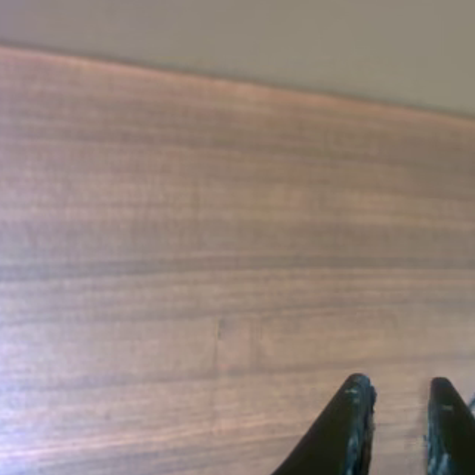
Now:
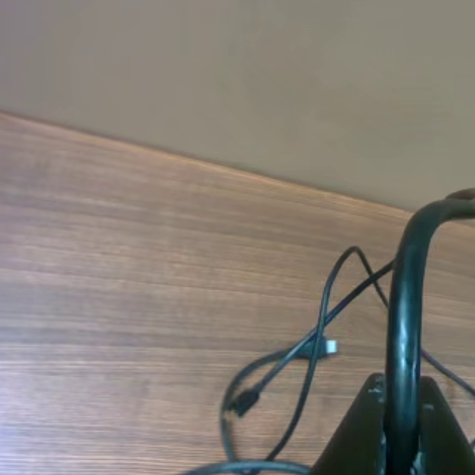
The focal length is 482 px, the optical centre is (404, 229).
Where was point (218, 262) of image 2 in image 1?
[76, 176]
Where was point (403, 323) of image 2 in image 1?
moved
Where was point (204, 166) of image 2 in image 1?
[53, 61]
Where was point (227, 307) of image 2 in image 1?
[90, 227]
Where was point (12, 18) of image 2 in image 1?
out of view
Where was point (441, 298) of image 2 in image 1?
[368, 194]
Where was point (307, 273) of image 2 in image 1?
[195, 178]
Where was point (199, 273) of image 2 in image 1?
[51, 190]
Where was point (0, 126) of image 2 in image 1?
out of view
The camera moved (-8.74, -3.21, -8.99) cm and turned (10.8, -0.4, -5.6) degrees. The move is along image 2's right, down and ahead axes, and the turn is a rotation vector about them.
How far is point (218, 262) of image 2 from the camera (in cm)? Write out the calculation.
Same point in image 1: (76, 176)
Lens distortion: small
Corrected for the turn = (76, 176) rotated by (-10.8, 0.4, 5.6) degrees = (86, 236)
Parallax in x = 86 - 218 = -132 px
Pixels from centre = 86 - 404 = -318 px
Depth = (focal length * move right - pixels from centre * move ahead) / parallax = (482 * (-8.74) - (-318) * (-8.99)) / (-132) = (-4212.68 - 2858.82) / (-132) = -7071.5 / (-132) = 53.6 cm
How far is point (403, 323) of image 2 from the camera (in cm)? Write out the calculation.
Same point in image 1: it moved, so can't triangulate
Depth ≈ 8.3 cm
